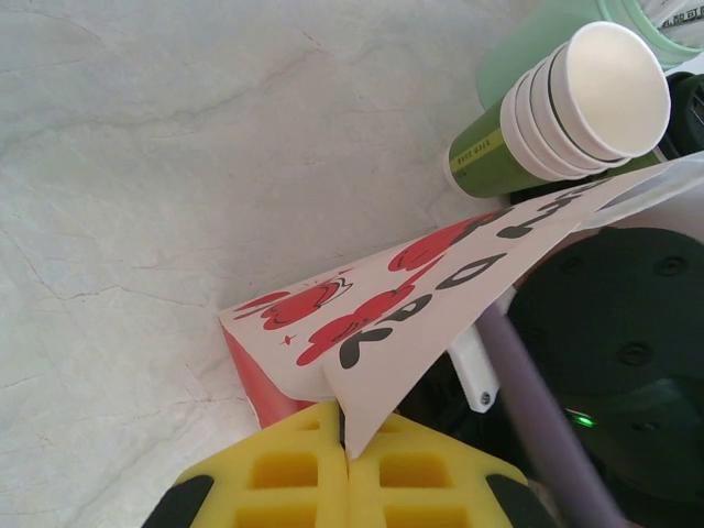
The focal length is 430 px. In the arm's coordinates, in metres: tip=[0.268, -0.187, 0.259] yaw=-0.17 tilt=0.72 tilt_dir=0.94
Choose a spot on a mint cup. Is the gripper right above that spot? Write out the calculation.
Mint cup: at (539, 37)
Where the gripper would land: (225, 370)
Offset right in the image ≈ 0.231 m
Offset up in the image ≈ 0.267 m
Image right, in the arm's axes = (cos(yaw), sin(yaw)) = (cos(-0.17), sin(-0.17)) = (0.986, -0.169)
Image up, in the arm's axes = (-sin(yaw), cos(yaw)) = (0.169, 0.986)
Move = offset right · image right + offset up · image up = 0.231 · (0.986, -0.169) + 0.267 · (0.169, 0.986) = (0.273, 0.224) m
New position = tip + move = (0.268, -0.187) + (0.273, 0.224) = (0.541, 0.037) m
Distance to move = √(0.273² + 0.224²) = 0.353 m
Lined up (within 0.02 m)? 0.353 ≥ 0.02, so no
